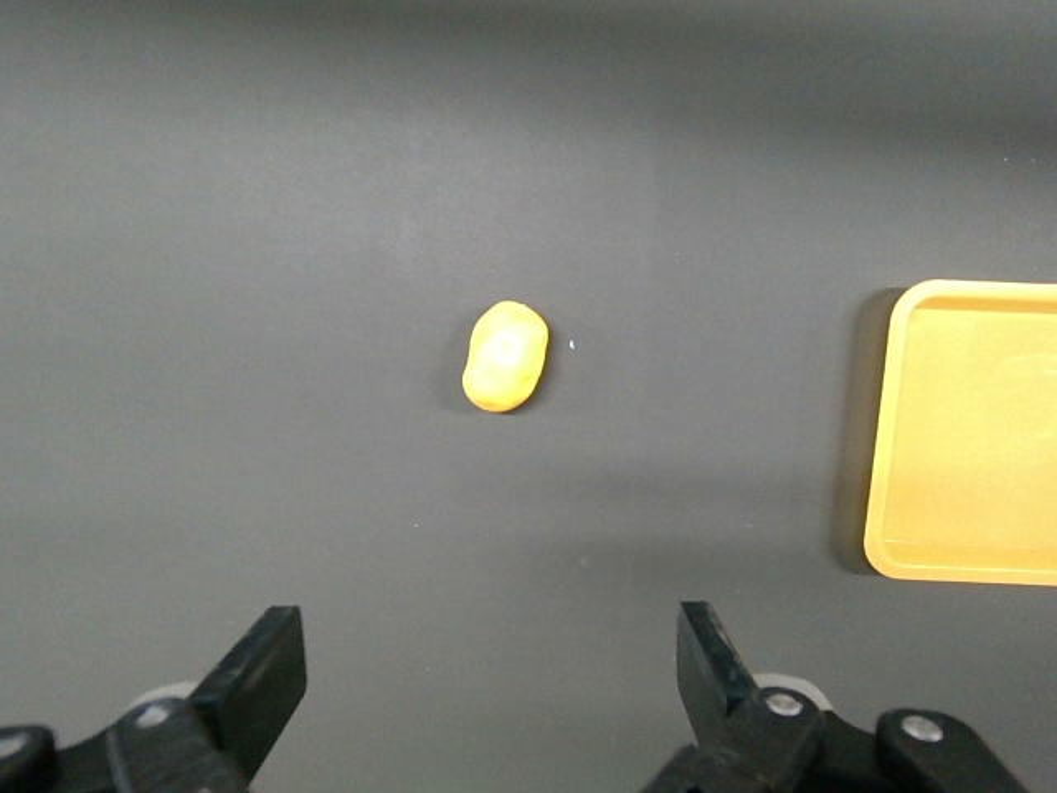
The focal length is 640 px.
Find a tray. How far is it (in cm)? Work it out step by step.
Position in the image: (963, 486)
Endpoints: (959, 581), (971, 282)
Size in the image = sqrt((971 - 959)^2 + (581 - 282)^2) = 299 px
True size ≈ 26.1 cm
Depth = focal length * true size / size in the image = 640 * 26.1 / 299 = 55.9 cm
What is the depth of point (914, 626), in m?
0.600
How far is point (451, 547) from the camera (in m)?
0.597
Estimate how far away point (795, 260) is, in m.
0.555
